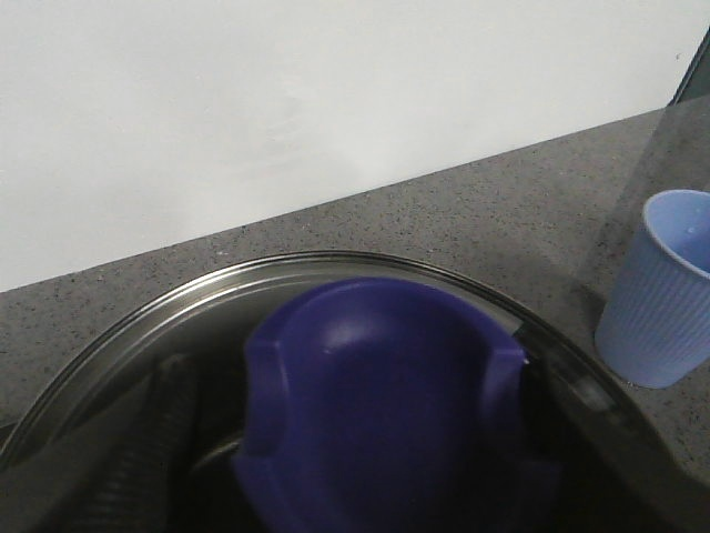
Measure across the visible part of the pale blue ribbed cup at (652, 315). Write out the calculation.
Physical size ≈ 11.7 cm
Endpoints: (652, 197), (652, 386)
Apparent size = 386 - 197 = 189 px
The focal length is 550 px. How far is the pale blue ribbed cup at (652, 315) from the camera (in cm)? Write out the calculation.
Depth = focal length * physical size / apparent size = 550 * 11.7 / 189 = 34.0 cm
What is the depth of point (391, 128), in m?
0.434
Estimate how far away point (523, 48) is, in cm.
45.5
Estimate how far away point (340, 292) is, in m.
0.119
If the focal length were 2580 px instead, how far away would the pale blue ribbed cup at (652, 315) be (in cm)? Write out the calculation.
Depth = focal length * physical size / apparent size = 2580 * 11.7 / 189 = 159.7 cm
